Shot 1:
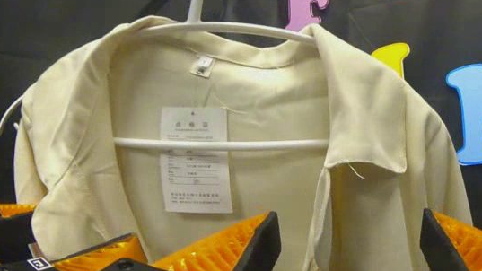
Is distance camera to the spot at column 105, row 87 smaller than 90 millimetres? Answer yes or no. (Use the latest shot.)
No.
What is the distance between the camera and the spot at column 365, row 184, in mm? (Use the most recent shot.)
156 millimetres.
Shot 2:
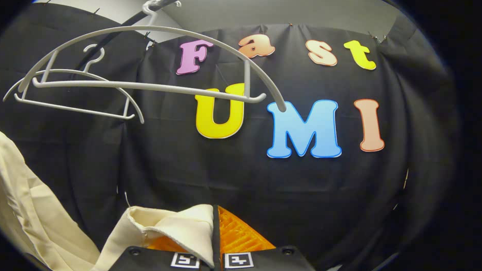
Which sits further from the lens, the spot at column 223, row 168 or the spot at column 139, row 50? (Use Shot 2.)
The spot at column 139, row 50.
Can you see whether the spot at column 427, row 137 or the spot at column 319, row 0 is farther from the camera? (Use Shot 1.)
The spot at column 319, row 0.
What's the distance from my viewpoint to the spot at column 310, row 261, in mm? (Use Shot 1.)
166 millimetres.
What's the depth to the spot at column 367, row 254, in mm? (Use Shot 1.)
159 millimetres.
